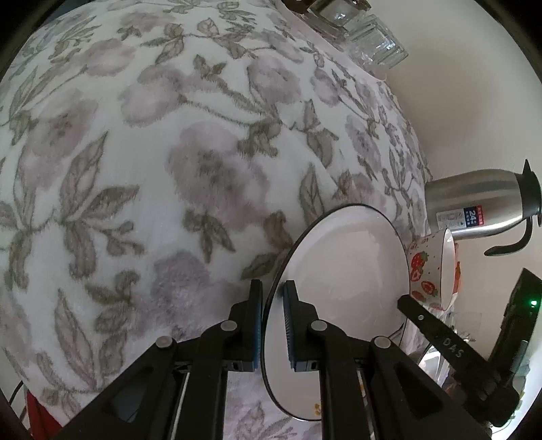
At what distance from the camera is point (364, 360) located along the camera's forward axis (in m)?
0.062

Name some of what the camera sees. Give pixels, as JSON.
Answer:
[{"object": "steel thermos jug", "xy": [473, 203]}]

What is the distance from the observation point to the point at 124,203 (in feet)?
0.307

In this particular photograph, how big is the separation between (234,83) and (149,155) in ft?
0.297

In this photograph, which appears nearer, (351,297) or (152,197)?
(152,197)

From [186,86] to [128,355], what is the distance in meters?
0.180

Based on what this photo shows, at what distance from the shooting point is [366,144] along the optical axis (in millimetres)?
214

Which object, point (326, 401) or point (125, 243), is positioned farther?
point (125, 243)

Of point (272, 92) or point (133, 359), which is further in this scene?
point (272, 92)

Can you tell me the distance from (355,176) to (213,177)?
140mm

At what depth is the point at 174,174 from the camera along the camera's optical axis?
0.109 metres

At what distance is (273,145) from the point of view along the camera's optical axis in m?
0.145

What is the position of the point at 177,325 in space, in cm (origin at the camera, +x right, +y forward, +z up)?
(-5.3, 10.2, -5.3)

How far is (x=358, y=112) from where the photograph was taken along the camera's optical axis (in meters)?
0.219

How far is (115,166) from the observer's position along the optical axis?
0.091 metres

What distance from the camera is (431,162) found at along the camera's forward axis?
0.359 meters

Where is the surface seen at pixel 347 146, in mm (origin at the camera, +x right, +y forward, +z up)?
(80, 192, 90)

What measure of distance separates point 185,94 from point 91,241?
0.113 metres
